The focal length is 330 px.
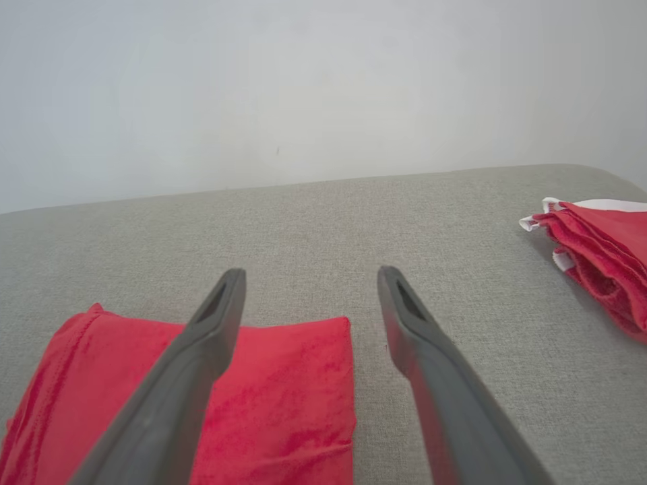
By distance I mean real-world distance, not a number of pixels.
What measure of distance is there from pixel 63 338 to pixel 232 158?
1.506 ft

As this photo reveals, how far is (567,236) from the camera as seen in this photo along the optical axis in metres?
0.255

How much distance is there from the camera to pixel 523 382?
0.199 m

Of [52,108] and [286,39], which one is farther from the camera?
[52,108]

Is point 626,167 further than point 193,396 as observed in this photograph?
Yes

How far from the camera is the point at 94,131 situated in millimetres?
601

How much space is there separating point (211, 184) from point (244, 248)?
35.9 cm

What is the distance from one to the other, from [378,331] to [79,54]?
25.08 inches

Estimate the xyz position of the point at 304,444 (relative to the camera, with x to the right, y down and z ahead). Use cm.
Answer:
(-1.0, 10.5, 16.4)

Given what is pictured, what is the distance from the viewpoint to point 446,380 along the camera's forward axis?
0.221 feet

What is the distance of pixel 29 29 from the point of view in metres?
0.517

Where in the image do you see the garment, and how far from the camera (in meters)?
(268, 397), 0.185 meters

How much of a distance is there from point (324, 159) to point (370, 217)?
11.06 inches

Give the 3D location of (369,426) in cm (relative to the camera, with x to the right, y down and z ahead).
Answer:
(2.8, 11.1, 19.1)

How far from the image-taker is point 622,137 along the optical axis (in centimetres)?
55.2

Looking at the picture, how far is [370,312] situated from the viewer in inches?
9.94

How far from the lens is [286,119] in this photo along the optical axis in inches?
22.59

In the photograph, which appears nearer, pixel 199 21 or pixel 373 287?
pixel 373 287
